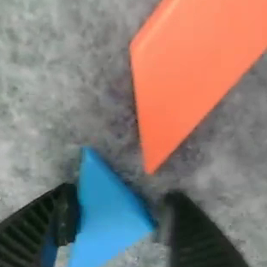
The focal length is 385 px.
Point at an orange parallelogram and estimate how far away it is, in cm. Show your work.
Location: (209, 43)
Opposite edges: (157, 6), (245, 72)
Apparent span = sqrt((245 - 157)^2 + (72 - 6)^2) = 110 px
Actual span: about 2.6 cm
Depth = focal length * actual span / apparent span = 385 * 2.6 / 110 = 9.1 cm
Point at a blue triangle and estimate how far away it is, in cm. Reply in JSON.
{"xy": [106, 226], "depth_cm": 11.5}
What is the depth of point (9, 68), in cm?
10.1
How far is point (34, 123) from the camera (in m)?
0.11
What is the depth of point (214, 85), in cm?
9.4
